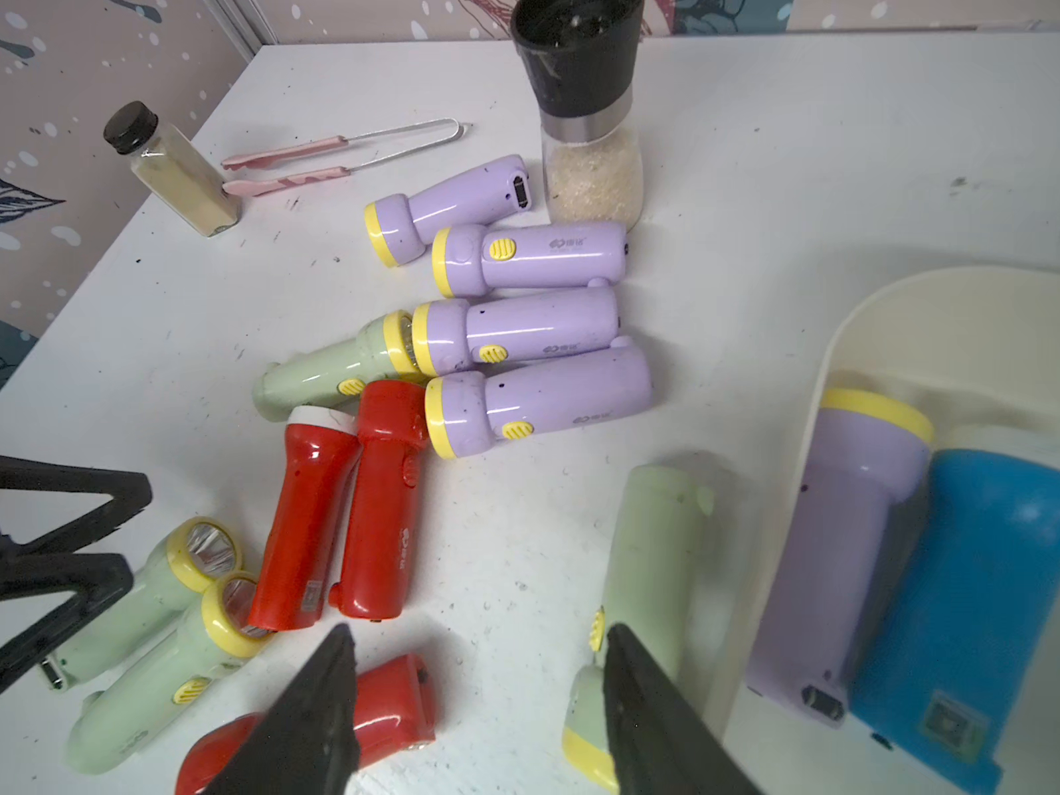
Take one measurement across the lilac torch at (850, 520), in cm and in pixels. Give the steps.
Actual span ≈ 11.6 cm
Edge pixels: (799, 708), (884, 397)
Span in the image = sqrt((884 - 799)^2 + (708 - 397)^2) = 322 px
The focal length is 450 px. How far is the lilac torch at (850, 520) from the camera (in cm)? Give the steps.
Distance from the camera = focal length * actual span / span in the image = 450 * 11.6 / 322 = 16.2 cm
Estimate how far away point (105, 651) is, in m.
0.271
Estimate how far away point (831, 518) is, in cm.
17.7
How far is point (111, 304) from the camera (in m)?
0.460
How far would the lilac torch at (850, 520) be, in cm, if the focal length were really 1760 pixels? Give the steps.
Distance from the camera = focal length * actual span / span in the image = 1760 * 11.6 / 322 = 63.4 cm
